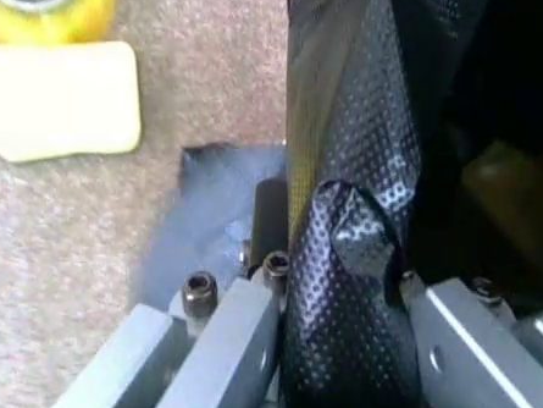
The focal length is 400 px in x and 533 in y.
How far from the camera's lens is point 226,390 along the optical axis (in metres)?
0.067

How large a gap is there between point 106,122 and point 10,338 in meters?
0.151

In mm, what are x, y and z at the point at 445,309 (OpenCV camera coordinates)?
(34, 15, 77)

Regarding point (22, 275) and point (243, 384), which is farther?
point (22, 275)

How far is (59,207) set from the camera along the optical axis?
1.136ft

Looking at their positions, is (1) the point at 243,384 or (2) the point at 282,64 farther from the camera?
(2) the point at 282,64

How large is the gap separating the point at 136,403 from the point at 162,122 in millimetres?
333

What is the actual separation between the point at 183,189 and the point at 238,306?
0.301 meters

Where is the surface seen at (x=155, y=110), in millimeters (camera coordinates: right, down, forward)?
(-112, -68, 381)

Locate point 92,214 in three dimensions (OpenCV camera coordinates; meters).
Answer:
(-0.158, 0.007, 0.353)

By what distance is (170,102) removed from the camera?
38.6cm

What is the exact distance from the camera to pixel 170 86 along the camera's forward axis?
38.9 centimetres

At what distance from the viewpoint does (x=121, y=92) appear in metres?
0.347

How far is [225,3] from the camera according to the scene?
417mm

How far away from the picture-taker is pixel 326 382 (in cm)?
8.5

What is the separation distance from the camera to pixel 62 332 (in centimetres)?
33.4

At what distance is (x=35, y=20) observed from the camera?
325mm

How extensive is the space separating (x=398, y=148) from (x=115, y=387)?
64 mm

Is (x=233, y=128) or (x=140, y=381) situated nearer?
(x=140, y=381)

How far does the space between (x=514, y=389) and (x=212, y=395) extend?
0.048 meters

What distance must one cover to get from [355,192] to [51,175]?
13.30 inches
